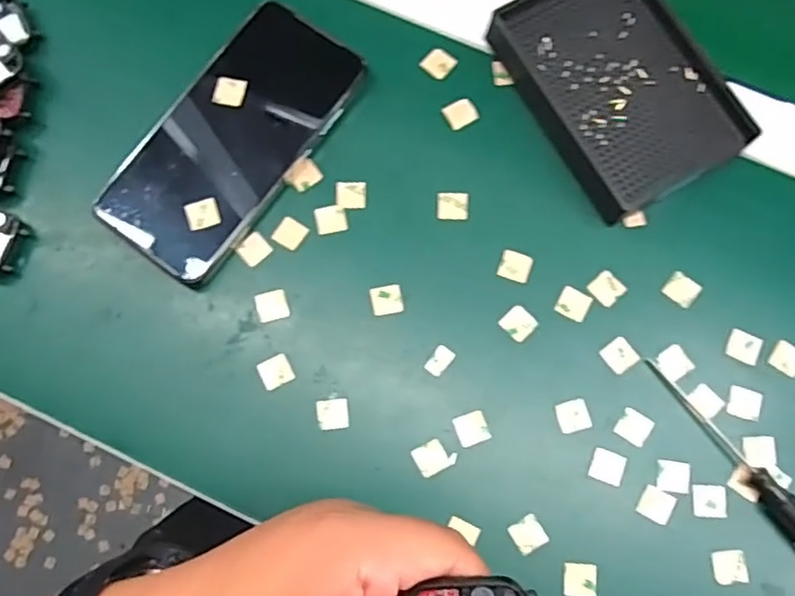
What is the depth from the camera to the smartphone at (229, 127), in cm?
35.9
